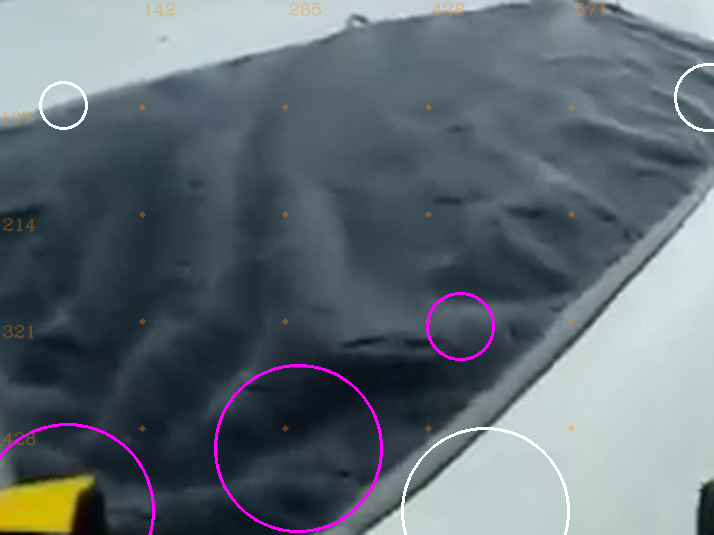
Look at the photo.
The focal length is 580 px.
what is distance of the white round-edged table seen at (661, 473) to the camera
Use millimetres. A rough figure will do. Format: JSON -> {"value_mm": 147}
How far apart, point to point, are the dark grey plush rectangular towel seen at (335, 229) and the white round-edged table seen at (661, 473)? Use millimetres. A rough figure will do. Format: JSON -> {"value_mm": 151}
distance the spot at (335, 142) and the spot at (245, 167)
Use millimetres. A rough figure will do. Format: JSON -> {"value_mm": 50}
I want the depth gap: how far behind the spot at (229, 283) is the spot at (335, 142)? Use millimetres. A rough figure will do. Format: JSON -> {"value_mm": 86}
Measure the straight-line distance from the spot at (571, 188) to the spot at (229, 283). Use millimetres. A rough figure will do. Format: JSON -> {"value_mm": 166}
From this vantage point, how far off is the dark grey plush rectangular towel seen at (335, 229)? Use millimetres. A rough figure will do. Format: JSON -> {"value_mm": 230}
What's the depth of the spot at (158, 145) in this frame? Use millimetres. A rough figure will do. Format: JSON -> {"value_mm": 286}
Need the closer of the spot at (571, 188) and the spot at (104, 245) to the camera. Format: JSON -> {"value": "spot at (104, 245)"}
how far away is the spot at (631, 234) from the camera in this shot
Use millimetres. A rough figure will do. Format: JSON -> {"value_mm": 233}
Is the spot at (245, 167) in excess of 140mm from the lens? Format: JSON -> {"value": true}
